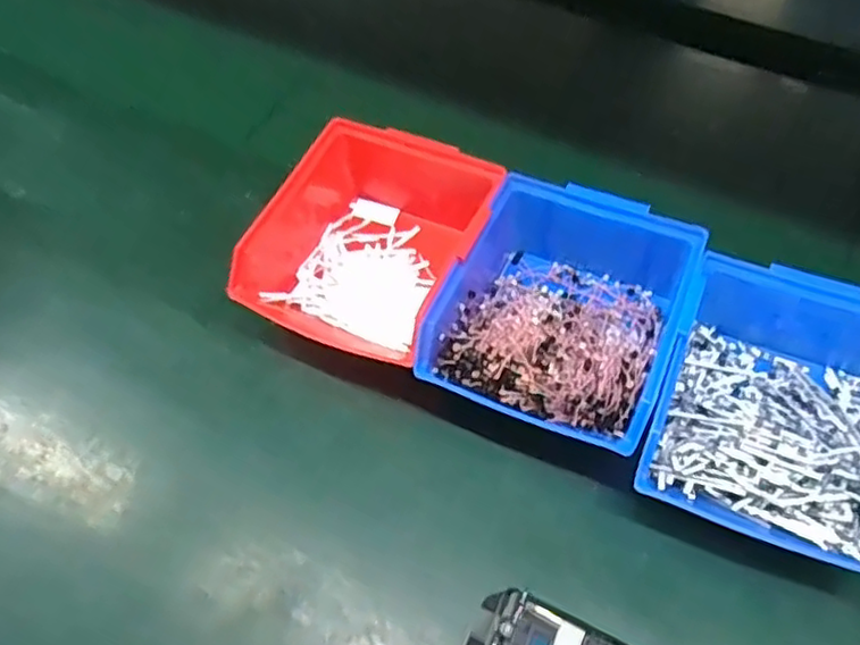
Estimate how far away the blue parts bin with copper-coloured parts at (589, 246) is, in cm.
41.2
